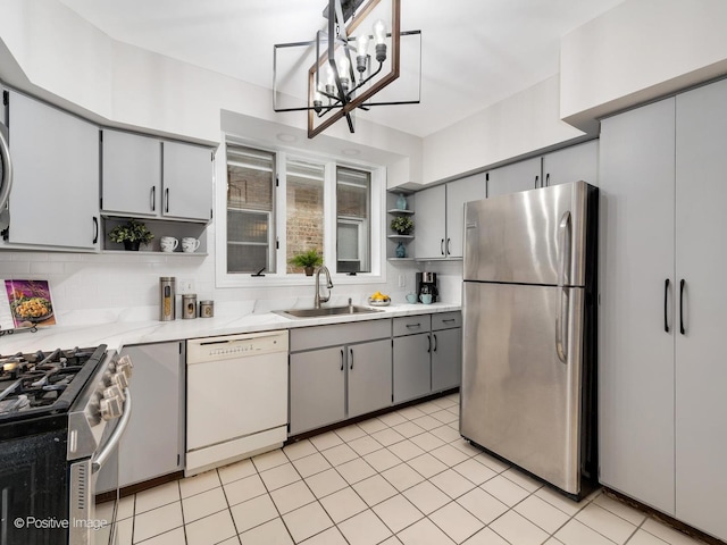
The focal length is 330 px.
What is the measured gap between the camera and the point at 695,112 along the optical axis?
163cm

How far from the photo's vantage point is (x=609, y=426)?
1.92m

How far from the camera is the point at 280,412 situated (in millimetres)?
2375

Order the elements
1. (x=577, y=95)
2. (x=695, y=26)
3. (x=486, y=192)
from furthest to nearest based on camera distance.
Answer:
(x=486, y=192), (x=577, y=95), (x=695, y=26)

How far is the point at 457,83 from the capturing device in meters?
2.61

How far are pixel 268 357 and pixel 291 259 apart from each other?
121cm

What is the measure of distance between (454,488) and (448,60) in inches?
110

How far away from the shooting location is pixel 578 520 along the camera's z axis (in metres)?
1.75

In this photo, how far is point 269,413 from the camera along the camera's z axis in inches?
91.7

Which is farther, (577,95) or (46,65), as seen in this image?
(577,95)

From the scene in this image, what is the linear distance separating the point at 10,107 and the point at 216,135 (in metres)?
1.02

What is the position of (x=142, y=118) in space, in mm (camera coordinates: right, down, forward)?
(-1404, -978, 2117)

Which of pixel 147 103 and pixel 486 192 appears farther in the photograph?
pixel 486 192

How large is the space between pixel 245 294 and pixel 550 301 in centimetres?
233

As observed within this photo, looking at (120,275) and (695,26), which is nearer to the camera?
(695,26)

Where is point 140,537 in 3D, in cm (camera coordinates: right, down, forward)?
(-108, 128, 161)

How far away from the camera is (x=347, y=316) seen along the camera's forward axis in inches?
107

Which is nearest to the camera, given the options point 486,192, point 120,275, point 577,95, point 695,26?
point 695,26

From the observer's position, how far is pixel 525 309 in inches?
81.4

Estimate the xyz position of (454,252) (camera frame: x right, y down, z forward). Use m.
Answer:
(0.94, -0.20, 3.43)

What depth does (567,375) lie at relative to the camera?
1.88m

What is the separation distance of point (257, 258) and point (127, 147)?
4.35ft

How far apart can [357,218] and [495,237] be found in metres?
1.91
